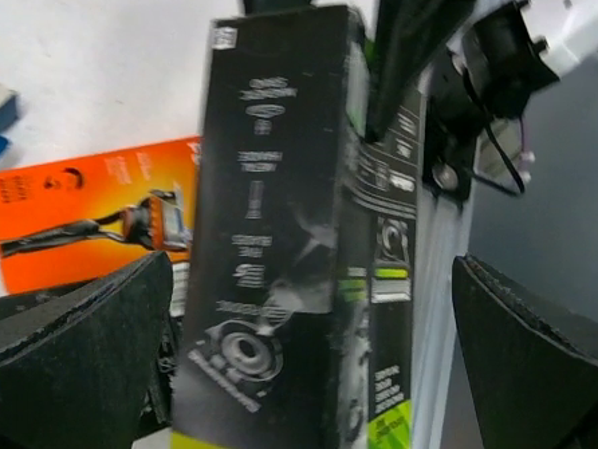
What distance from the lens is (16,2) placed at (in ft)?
1.468

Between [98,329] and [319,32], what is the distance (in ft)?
0.344

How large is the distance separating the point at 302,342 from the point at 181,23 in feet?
1.405

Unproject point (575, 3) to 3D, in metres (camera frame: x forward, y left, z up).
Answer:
(0.400, -0.222, 0.177)

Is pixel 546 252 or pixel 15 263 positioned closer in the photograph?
pixel 15 263

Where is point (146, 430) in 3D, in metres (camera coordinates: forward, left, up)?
(0.308, 0.086, -0.117)

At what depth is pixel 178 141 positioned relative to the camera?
0.425m

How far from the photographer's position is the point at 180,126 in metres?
0.459

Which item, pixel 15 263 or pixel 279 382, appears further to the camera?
pixel 15 263

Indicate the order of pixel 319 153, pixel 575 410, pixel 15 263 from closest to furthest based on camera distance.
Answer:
pixel 575 410 < pixel 319 153 < pixel 15 263

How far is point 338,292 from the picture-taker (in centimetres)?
15.5

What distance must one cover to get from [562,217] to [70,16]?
544mm

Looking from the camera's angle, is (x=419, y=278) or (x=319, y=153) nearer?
(x=319, y=153)

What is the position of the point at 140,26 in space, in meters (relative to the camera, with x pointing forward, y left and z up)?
(0.481, 0.145, 0.181)

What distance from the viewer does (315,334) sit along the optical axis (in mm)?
151

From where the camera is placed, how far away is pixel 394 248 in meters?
0.211

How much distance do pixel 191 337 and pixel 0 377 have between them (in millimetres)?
92

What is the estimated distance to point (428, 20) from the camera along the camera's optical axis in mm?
197

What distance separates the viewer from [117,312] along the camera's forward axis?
11.6cm

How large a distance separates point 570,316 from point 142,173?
1.171 ft

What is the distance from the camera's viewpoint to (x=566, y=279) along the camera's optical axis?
1.813 feet

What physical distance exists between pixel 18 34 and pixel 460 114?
0.406m

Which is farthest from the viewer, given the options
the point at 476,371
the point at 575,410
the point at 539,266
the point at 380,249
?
the point at 539,266
